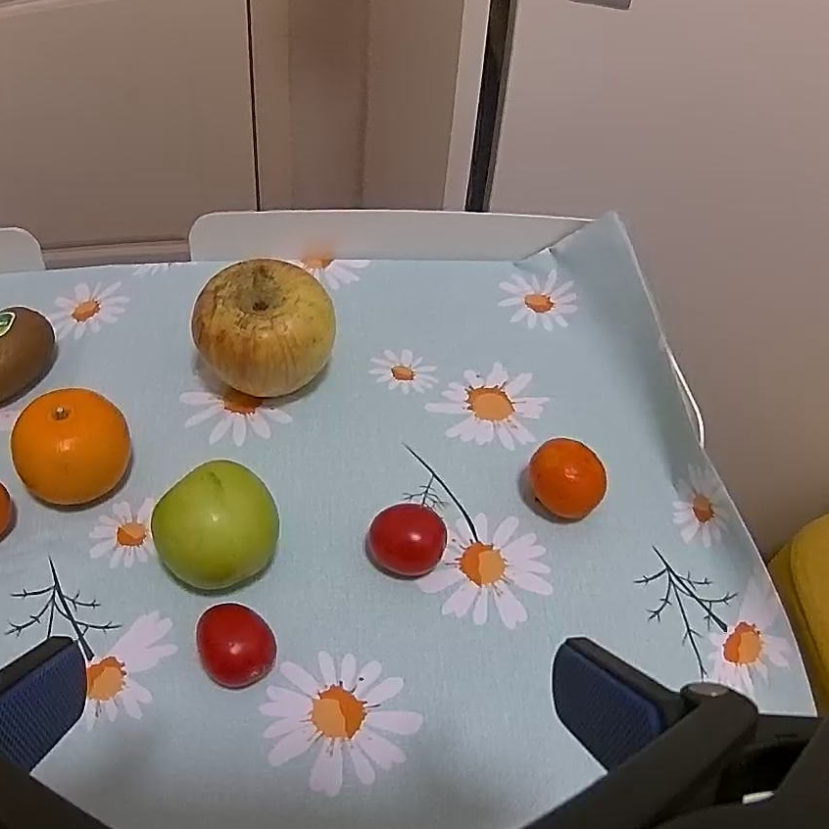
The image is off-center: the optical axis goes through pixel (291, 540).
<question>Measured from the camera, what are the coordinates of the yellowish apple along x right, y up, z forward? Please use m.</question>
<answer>-0.024, 0.062, 0.345</answer>
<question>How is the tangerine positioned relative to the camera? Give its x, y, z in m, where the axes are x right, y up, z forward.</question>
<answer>0.115, -0.004, 0.319</answer>
